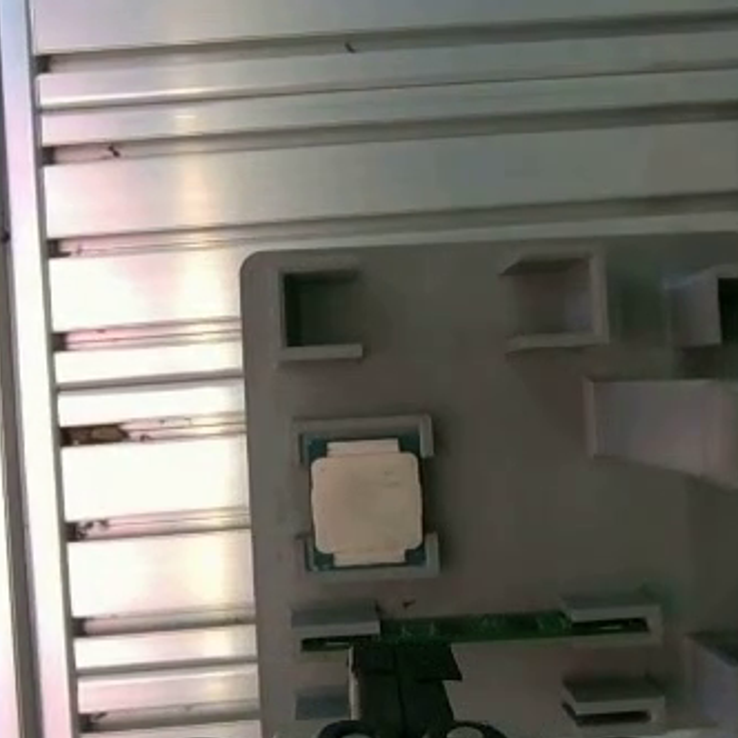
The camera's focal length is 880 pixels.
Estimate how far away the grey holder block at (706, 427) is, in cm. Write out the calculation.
Real span ≈ 2.7 cm
Endpoints: (706, 382), (707, 482)
Span in pixels = sqrt((707 - 706)^2 + (482 - 382)^2) = 100 px
Depth = focal length * real span / span in pixels = 880 * 2.7 / 100 = 23.8 cm
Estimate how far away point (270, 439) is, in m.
0.362
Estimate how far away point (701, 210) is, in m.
0.379
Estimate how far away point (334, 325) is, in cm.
36.6
